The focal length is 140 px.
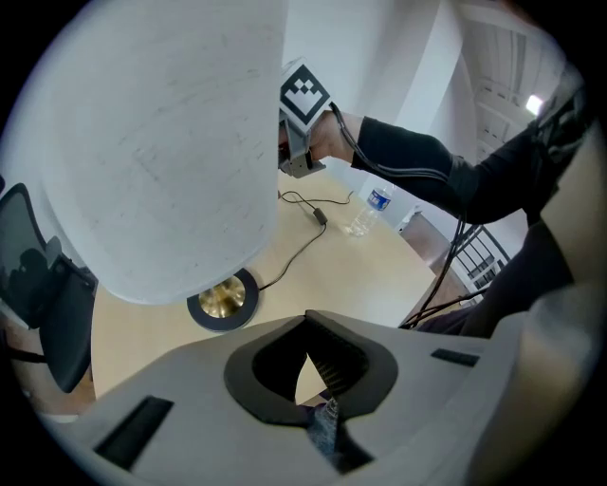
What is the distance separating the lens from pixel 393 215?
59.04 inches

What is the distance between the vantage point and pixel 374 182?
105.5cm

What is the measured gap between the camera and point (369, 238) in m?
0.499

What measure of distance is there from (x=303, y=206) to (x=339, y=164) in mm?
810

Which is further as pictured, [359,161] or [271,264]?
[271,264]

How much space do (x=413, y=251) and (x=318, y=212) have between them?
0.445 m

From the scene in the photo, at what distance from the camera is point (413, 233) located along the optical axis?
2408mm

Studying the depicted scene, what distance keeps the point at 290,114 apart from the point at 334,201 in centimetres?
50.6

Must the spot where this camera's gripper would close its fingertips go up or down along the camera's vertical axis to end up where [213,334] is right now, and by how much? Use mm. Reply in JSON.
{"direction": "down", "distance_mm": 111}

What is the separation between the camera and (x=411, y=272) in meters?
0.435

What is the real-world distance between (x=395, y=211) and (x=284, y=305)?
1.673 m

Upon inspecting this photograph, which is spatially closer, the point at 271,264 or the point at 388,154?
the point at 388,154

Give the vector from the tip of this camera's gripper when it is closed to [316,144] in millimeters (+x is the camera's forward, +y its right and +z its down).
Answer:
(76, 9, -195)

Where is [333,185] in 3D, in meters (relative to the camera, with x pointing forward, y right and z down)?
(0.733, 0.155, -0.300)

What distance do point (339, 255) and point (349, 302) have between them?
137 millimetres

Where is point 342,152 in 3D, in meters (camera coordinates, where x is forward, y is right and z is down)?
(0.191, 0.057, -0.134)

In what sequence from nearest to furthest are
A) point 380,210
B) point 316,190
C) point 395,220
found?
1. point 380,210
2. point 316,190
3. point 395,220

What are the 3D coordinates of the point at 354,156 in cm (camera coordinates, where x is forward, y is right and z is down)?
(18.9, 7.4, -12.7)

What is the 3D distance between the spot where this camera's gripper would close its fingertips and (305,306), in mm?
193

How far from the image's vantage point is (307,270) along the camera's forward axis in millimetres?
346

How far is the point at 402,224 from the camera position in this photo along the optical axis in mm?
1572

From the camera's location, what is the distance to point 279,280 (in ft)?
1.014

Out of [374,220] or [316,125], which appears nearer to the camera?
[316,125]

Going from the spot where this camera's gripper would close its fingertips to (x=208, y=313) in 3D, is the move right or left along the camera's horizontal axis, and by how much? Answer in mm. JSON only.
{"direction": "left", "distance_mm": 174}

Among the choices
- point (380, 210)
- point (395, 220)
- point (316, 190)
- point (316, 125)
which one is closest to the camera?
point (316, 125)

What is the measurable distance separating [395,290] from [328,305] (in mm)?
223

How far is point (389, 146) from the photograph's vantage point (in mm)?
162
